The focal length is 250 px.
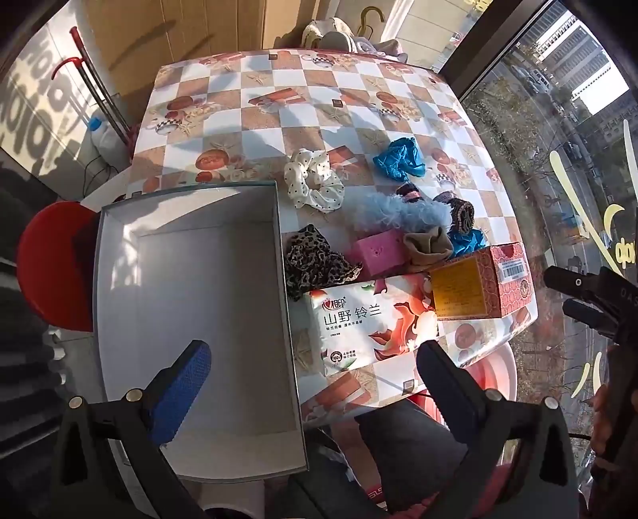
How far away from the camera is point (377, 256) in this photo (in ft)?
0.985

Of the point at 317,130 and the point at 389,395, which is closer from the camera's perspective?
the point at 389,395

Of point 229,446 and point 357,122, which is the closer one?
point 229,446

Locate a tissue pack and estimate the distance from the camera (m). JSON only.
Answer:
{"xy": [370, 319], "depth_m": 0.257}

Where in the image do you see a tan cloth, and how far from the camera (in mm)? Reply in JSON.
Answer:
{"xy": [426, 246], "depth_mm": 294}

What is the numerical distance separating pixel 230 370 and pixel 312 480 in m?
0.277

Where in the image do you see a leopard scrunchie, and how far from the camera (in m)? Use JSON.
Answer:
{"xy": [314, 262], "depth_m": 0.292}

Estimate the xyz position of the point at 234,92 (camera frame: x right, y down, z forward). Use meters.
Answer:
(-0.152, -0.343, 0.359)

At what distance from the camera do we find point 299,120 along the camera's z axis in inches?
14.52

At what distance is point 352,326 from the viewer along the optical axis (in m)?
0.253

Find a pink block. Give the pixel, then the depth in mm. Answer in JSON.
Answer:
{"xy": [379, 253], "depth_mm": 302}

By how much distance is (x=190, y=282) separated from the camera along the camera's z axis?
0.946 feet

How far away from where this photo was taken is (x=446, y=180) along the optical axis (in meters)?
0.406

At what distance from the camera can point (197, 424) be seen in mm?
251

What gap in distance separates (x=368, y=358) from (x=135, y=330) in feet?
0.916

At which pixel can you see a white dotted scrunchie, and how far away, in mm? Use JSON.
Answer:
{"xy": [314, 185], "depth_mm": 337}

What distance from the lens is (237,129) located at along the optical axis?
0.346 meters

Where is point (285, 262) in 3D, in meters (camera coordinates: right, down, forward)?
(-0.034, -0.012, 0.297)

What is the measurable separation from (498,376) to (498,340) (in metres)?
0.411

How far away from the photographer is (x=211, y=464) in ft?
0.625

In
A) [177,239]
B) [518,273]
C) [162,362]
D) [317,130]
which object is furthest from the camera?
[317,130]

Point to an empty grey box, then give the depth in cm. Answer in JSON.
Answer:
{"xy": [191, 303], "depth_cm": 28.4}

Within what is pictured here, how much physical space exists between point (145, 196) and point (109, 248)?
0.071 m
